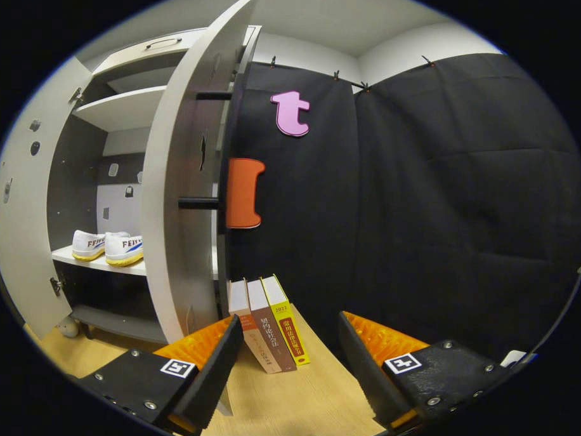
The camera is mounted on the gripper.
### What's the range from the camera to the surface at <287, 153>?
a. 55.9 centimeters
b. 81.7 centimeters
b

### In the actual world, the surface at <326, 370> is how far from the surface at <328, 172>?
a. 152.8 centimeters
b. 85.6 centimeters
b

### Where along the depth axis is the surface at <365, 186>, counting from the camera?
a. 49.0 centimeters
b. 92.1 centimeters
b

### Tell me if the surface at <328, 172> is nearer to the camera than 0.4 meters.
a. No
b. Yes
a

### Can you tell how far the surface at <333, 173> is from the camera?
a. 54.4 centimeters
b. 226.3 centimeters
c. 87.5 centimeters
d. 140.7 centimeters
c

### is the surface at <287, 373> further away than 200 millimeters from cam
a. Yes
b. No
a

